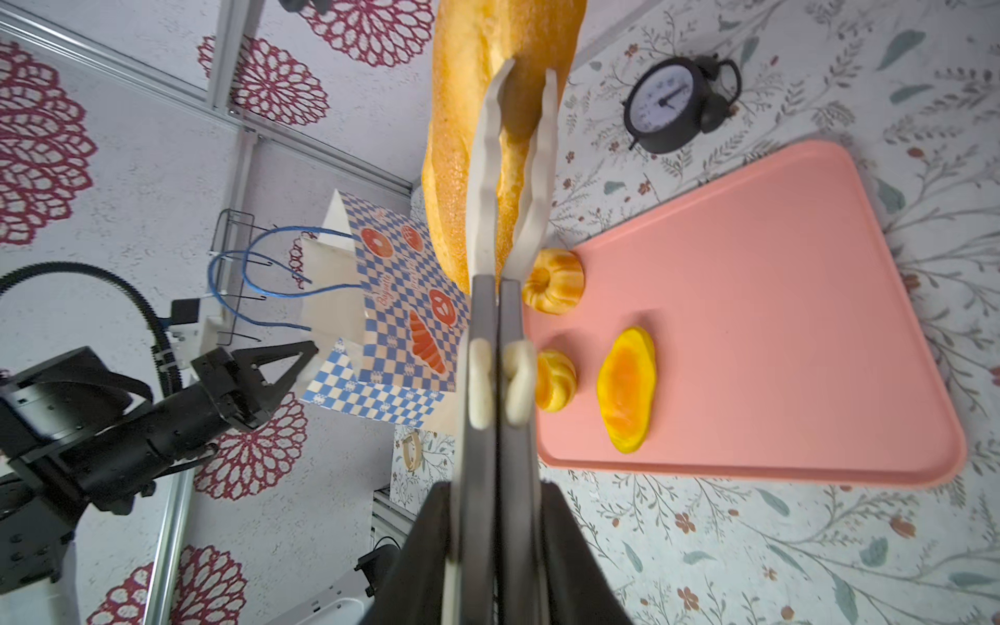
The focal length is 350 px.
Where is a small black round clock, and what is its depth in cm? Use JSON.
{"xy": [675, 107], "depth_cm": 39.1}
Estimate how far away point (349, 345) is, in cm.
34.9
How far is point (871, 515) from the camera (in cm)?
26.0
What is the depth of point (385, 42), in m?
0.58
